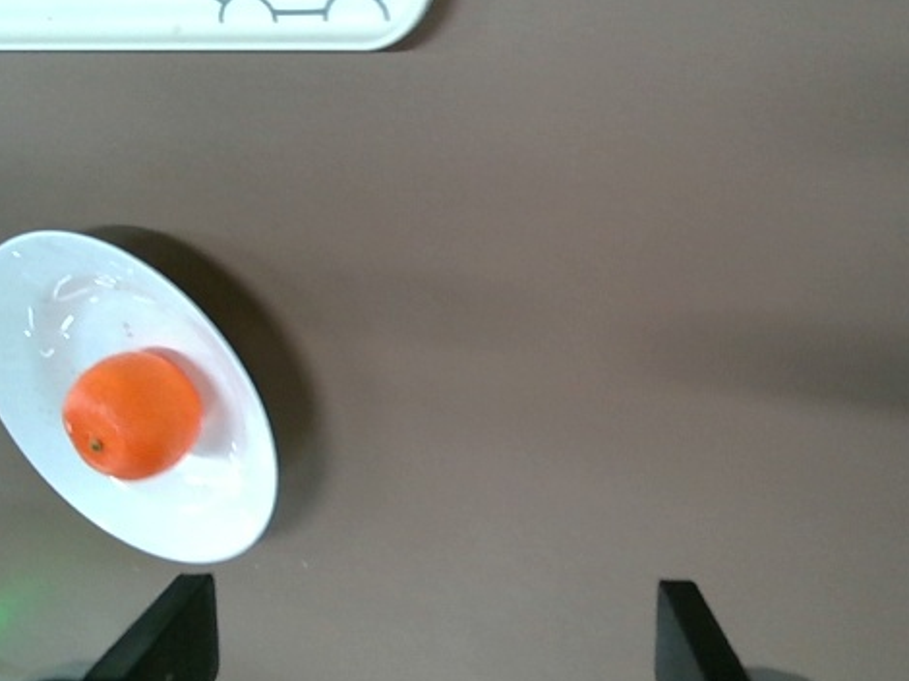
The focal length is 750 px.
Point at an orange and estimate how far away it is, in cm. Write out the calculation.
Pixel: (130, 414)
Edges: (106, 358), (162, 470)
Apparent size = sqrt((162 - 106)^2 + (470 - 358)^2) = 125 px
Real size ≈ 7.1 cm
Depth = focal length * real size / apparent size = 750 * 7.1 / 125 = 42.6 cm
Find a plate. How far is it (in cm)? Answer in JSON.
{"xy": [53, 295], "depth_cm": 44.3}
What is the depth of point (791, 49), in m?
0.268
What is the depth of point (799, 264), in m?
0.299
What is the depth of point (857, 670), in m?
0.372
